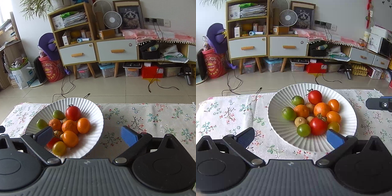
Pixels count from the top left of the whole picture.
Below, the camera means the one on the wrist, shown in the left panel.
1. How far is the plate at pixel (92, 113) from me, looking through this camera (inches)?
I'd estimate 10.8 in.
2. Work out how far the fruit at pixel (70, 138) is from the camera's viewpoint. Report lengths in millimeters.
It's 216 mm away.
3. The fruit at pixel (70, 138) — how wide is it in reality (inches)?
1.4 in, roughly.
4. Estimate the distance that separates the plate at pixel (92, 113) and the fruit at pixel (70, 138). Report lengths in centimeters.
Straight line: 8.7 cm.
